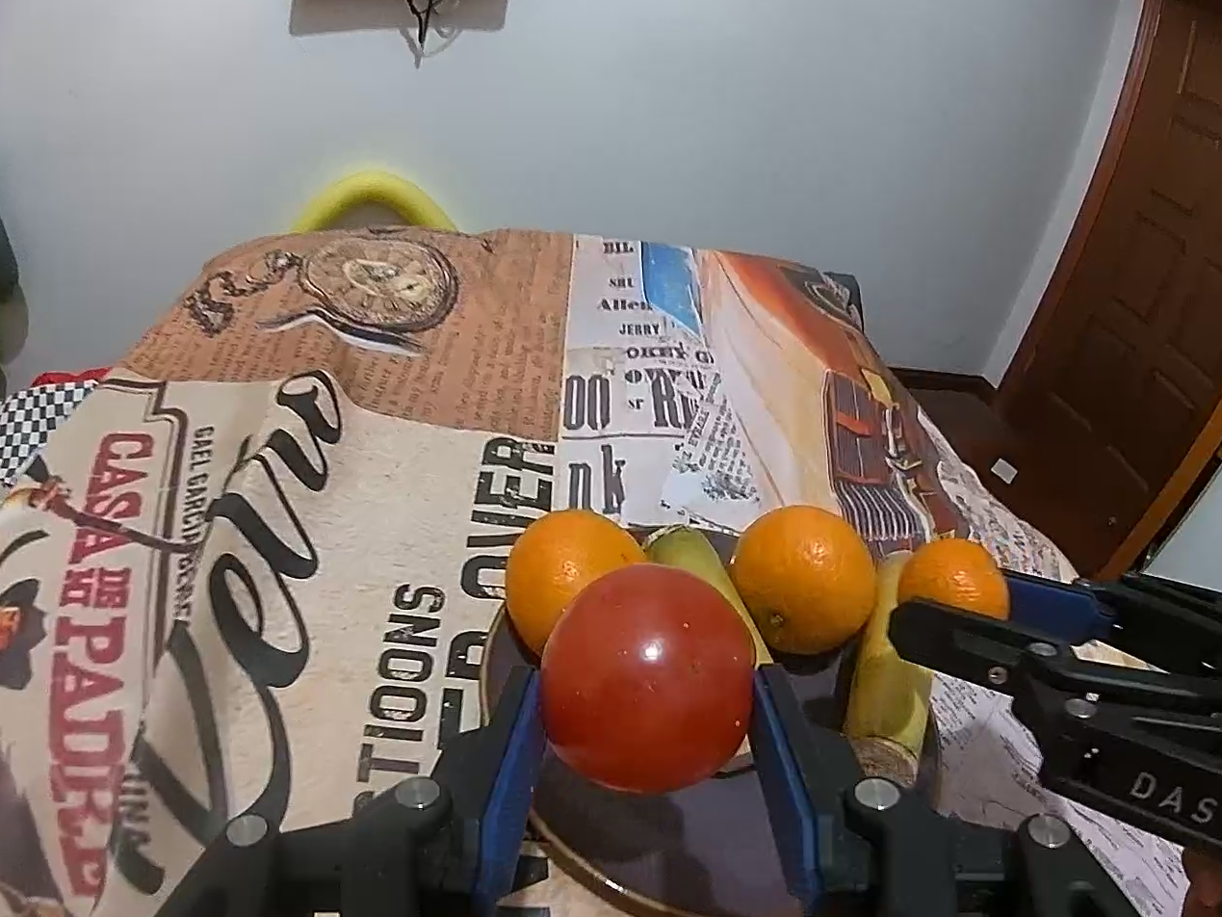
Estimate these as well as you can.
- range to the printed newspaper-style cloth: 225 millimeters
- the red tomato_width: 41 millimeters
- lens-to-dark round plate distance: 182 millimeters
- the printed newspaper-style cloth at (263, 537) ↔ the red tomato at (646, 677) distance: 213 millimeters
